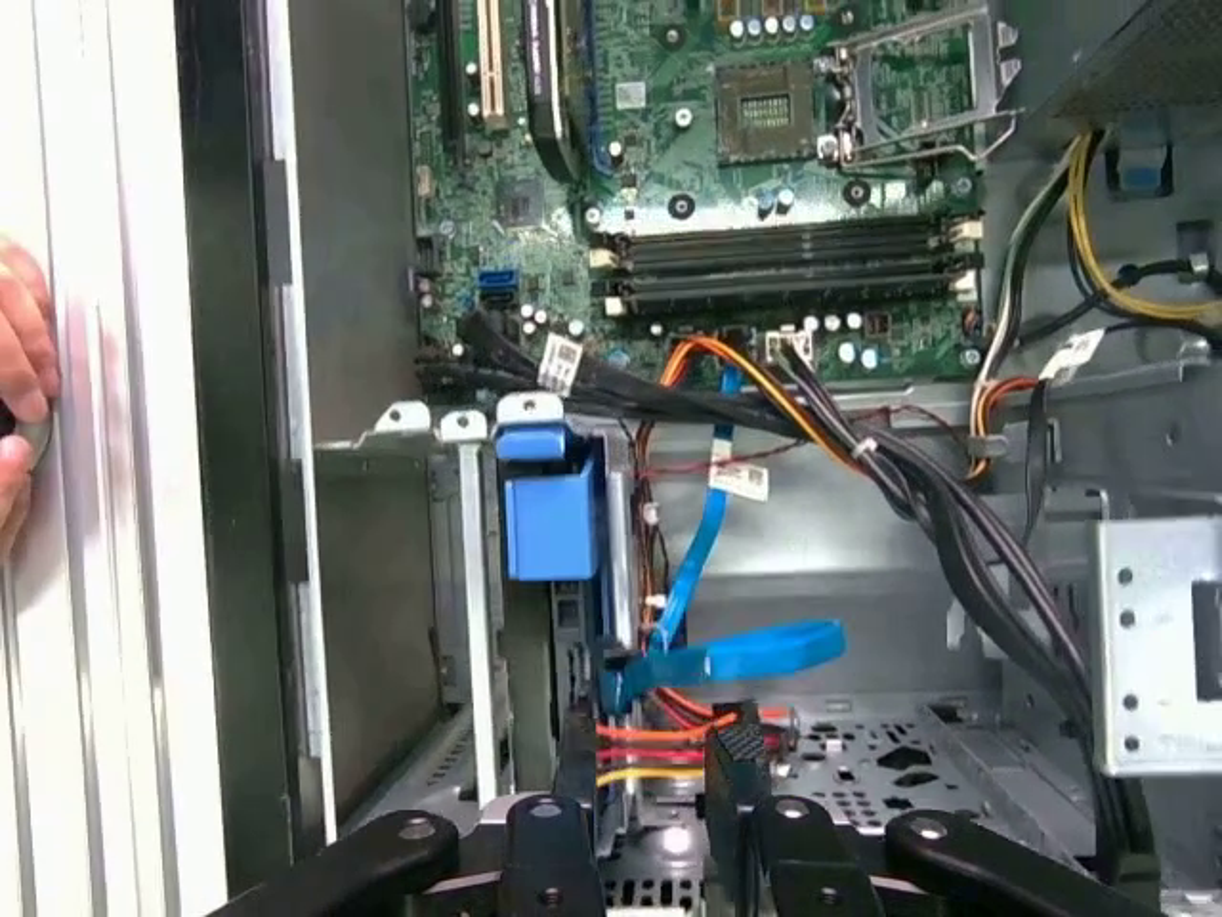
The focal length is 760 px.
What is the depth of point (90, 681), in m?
0.386
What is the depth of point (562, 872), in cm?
9.7
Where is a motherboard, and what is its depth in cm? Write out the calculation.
Pixel: (646, 172)
Opposite edges: (415, 195), (982, 195)
Apparent span = 982 − 415 = 567 px
Actual span ≈ 24.8 cm
Depth = focal length × actual span ÷ apparent span = 760 × 24.8 ÷ 567 = 33.2 cm
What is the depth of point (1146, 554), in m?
0.178
